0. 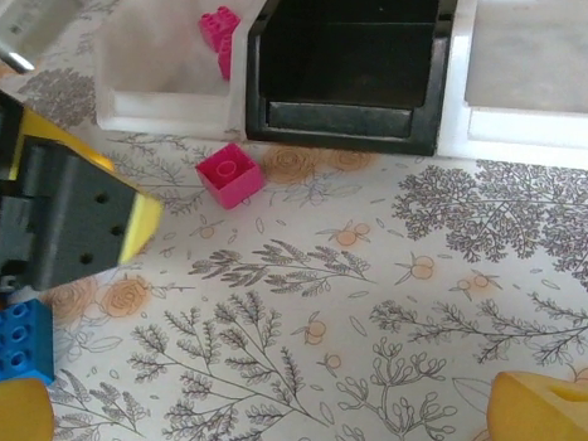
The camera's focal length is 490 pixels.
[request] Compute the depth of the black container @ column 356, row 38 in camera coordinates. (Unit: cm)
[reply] 41.0
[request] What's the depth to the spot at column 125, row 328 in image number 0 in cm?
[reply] 28.4
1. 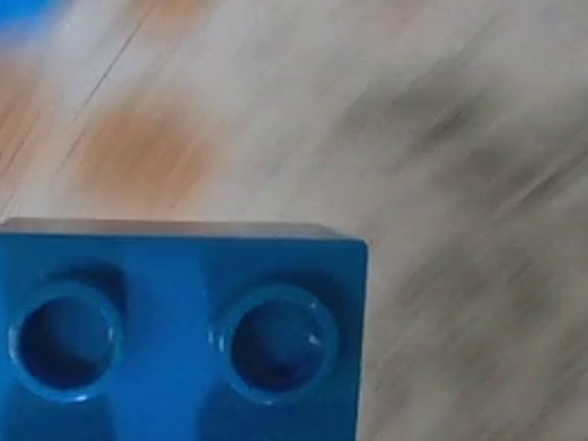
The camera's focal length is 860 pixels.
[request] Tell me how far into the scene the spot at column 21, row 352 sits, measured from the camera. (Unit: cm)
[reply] 6.1
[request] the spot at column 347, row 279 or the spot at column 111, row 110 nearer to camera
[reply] spot at column 347, row 279
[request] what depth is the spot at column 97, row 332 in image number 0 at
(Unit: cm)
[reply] 28.5
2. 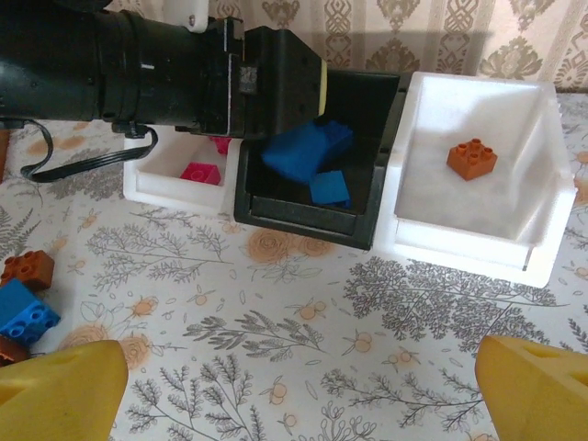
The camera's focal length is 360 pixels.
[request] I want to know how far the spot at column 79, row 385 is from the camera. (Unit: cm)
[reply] 7.5
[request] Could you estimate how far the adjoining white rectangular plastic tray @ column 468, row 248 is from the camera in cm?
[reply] 25.6
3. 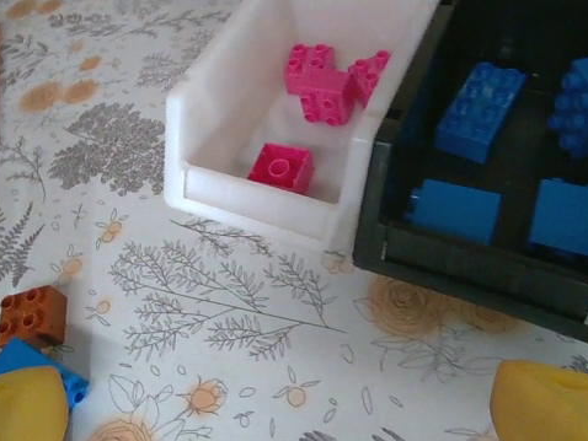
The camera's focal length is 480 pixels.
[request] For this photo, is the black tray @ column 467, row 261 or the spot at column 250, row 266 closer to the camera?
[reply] black tray @ column 467, row 261
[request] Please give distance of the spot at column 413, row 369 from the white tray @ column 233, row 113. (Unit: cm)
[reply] 18.9
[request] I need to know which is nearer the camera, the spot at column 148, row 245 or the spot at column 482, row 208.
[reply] spot at column 482, row 208
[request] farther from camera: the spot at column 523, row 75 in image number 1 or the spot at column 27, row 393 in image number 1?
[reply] spot at column 523, row 75 in image number 1
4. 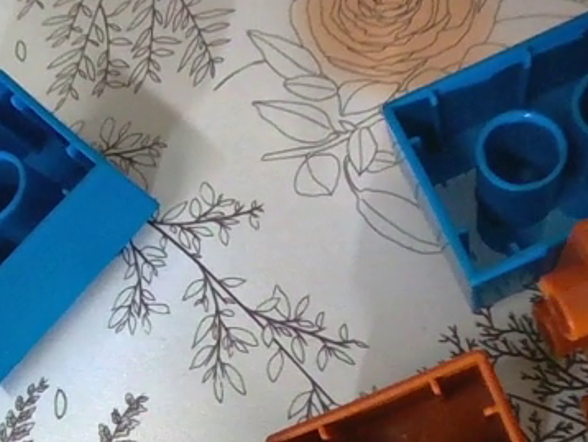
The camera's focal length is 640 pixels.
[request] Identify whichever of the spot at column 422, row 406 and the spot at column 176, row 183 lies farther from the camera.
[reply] spot at column 176, row 183
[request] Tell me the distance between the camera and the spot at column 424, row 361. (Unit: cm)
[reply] 10.6
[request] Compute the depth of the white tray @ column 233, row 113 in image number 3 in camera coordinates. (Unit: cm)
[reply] 31.4
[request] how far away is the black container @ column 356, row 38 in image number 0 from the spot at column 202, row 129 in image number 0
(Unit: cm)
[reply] 16.2
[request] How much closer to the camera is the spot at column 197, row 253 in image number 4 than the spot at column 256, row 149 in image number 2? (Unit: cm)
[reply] 18.3
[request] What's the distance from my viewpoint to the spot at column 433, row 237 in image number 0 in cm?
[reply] 28.8
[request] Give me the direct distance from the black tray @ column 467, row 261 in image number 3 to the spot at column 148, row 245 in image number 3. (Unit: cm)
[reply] 19.5
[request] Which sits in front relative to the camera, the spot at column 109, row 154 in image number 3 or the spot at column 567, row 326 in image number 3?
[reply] spot at column 567, row 326 in image number 3
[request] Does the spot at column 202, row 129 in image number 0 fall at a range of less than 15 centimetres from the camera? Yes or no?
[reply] No.
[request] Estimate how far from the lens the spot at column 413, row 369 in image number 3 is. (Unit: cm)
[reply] 24.1
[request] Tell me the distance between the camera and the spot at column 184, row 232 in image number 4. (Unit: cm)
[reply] 12.7
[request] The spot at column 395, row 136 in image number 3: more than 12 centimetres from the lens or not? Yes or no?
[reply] Yes.
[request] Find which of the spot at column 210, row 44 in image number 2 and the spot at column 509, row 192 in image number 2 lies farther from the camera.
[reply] spot at column 509, row 192 in image number 2
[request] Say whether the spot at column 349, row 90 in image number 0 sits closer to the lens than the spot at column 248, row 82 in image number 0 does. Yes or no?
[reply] No.
